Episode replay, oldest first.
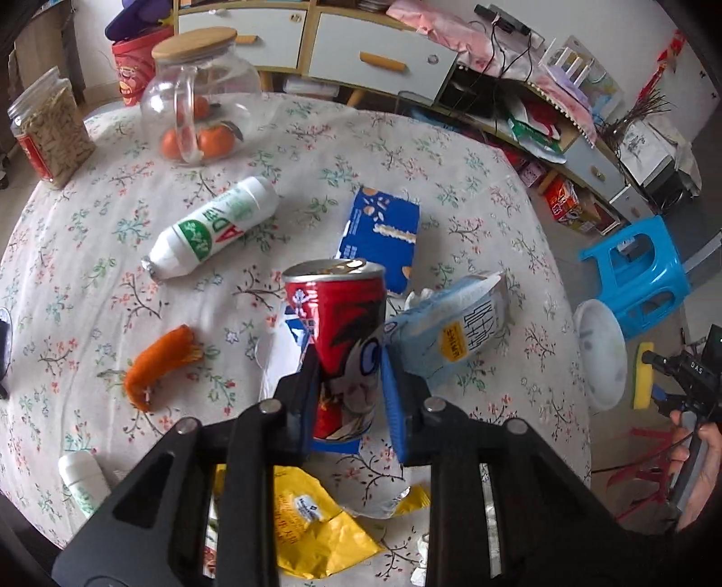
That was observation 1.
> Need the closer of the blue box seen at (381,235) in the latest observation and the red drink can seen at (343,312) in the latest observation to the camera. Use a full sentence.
Between the blue box seen at (381,235) in the latest observation and the red drink can seen at (343,312) in the latest observation, the one closer to the camera is the red drink can.
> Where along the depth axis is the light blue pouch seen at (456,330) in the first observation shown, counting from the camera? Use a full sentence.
The light blue pouch seen at (456,330) in the first observation shown sits 0.184 m from the camera.
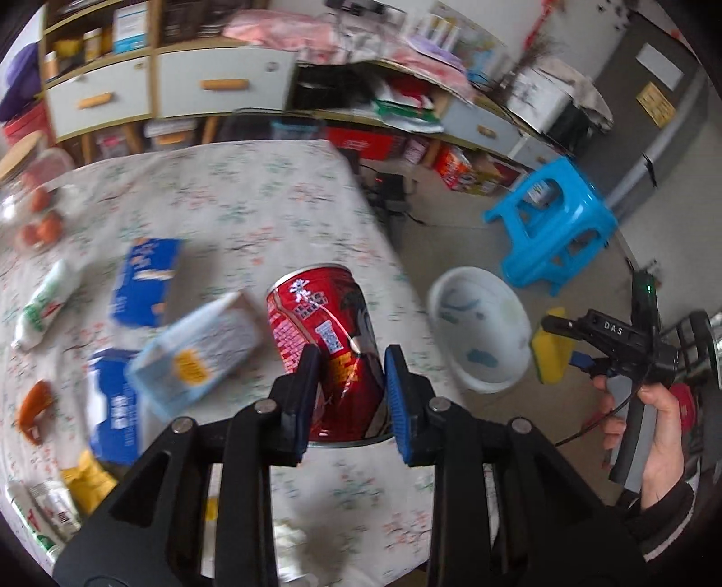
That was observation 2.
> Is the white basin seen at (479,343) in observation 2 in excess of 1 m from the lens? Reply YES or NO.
NO
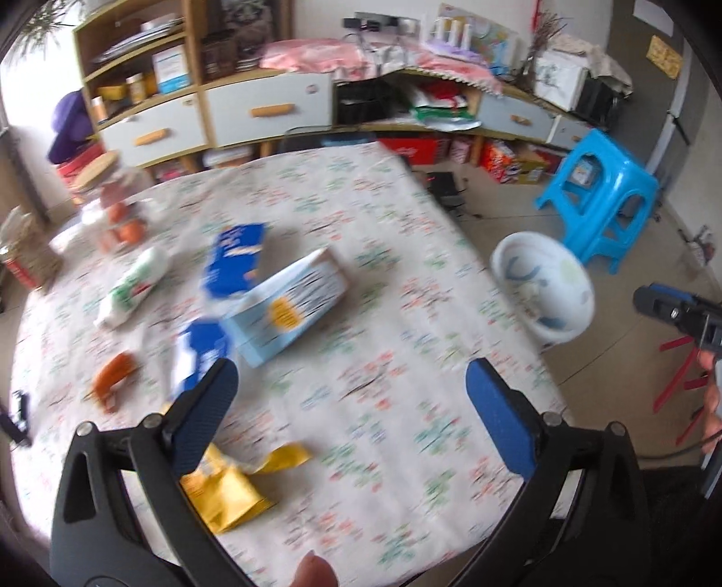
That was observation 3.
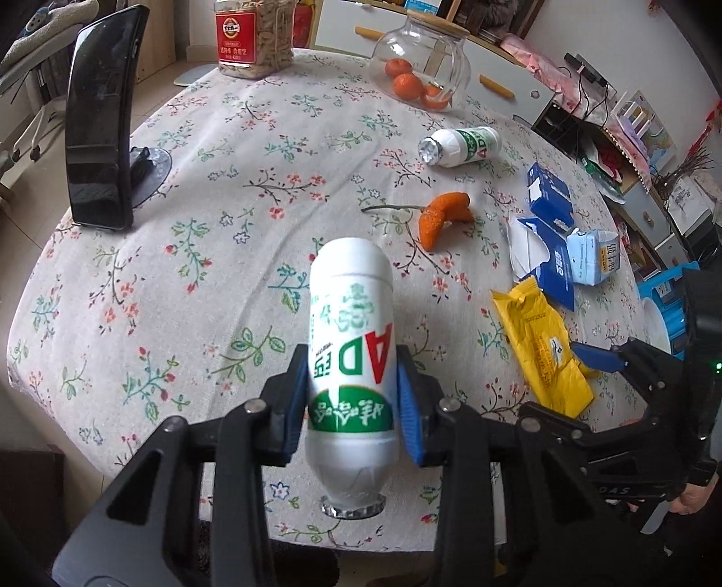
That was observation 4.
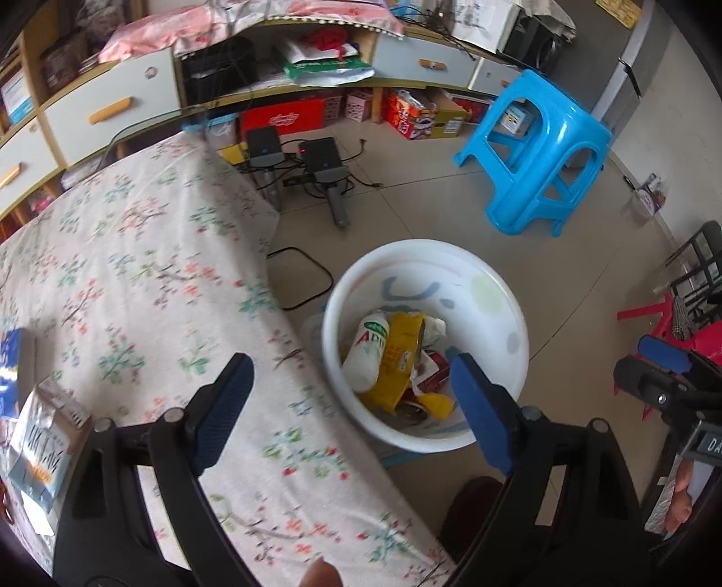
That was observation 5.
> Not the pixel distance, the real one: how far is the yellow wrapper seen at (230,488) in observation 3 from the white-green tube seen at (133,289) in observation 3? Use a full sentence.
Measured point to point, the yellow wrapper seen at (230,488) in observation 3 and the white-green tube seen at (133,289) in observation 3 are 0.227 m apart.
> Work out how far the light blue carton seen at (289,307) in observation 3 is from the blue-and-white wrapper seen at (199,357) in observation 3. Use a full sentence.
In the real scene, the light blue carton seen at (289,307) in observation 3 and the blue-and-white wrapper seen at (199,357) in observation 3 are separated by 0.098 m, point to point.
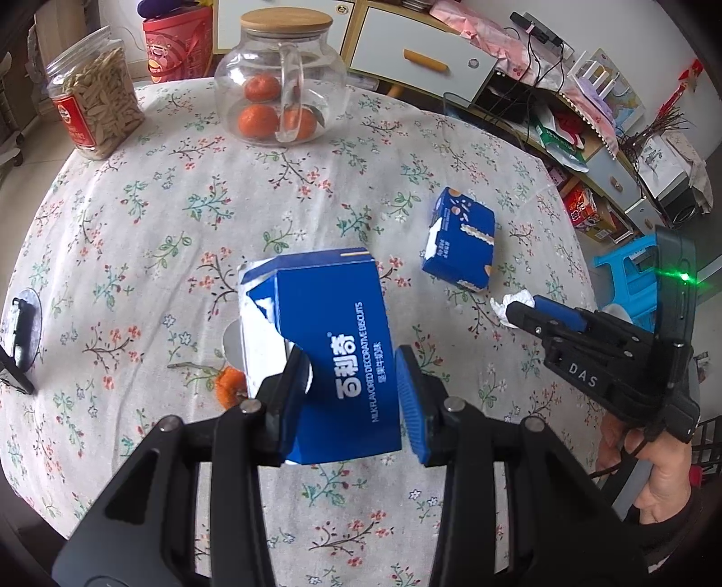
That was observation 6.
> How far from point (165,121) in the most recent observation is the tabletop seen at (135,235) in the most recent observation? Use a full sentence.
Between the tabletop seen at (135,235) in the most recent observation and point (165,121) in the most recent observation, the distance is 0.165 m.
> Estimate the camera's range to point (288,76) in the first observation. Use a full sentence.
The scene depth at point (288,76) in the first observation is 0.618 m.
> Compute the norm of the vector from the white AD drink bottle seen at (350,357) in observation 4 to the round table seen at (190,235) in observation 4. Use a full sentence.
Going straight from the white AD drink bottle seen at (350,357) in observation 4 to the round table seen at (190,235) in observation 4 covers 0.133 m.
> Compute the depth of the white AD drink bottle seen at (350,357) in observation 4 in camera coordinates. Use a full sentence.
The distance from the camera to the white AD drink bottle seen at (350,357) in observation 4 is 0.093 m.
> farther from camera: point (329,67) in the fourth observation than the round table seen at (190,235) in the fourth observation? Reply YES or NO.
YES
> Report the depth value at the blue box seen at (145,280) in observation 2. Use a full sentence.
The depth of the blue box seen at (145,280) in observation 2 is 0.204 m.
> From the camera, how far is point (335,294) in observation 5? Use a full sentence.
From the lens, point (335,294) in observation 5 is about 0.225 m away.
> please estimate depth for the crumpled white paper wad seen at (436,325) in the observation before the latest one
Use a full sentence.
Along the camera's viewing axis, the crumpled white paper wad seen at (436,325) in the observation before the latest one is 0.339 m out.
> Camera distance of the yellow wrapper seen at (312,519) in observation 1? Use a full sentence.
The camera is separated from the yellow wrapper seen at (312,519) in observation 1 by 0.129 m.
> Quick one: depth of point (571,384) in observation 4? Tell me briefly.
Point (571,384) in observation 4 sits 0.153 m from the camera.
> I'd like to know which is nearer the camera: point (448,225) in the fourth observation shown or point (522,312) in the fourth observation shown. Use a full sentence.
In the depth comparison of point (448,225) in the fourth observation shown and point (522,312) in the fourth observation shown, the closer one is point (522,312) in the fourth observation shown.
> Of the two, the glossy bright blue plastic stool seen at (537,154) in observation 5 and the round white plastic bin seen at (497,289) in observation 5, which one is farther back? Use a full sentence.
Of the glossy bright blue plastic stool seen at (537,154) in observation 5 and the round white plastic bin seen at (497,289) in observation 5, the one farther from the camera is the glossy bright blue plastic stool.
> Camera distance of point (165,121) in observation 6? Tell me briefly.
The depth of point (165,121) in observation 6 is 0.232 m.
